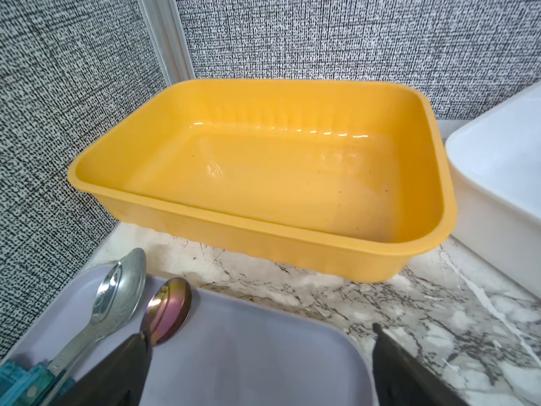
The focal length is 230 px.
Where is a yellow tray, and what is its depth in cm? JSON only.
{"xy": [301, 174], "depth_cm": 28.6}
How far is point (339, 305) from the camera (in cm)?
19.2
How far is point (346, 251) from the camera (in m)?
0.149
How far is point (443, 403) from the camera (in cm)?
6.1
